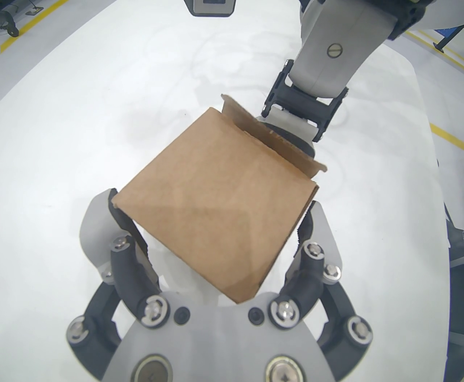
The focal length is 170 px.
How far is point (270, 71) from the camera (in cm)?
24.8
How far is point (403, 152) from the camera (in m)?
0.240
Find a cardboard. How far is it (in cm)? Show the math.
Pixel: (226, 194)
Opposite edges: (177, 255), (273, 132)
Span in pixels = √((273 − 177)² + (255 − 132)²) = 156 px
True span ≈ 8.6 cm
Distance from the camera = focal length × true span ÷ span in pixels = 170 × 8.6 ÷ 156 = 9.4 cm
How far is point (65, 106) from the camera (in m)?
0.183
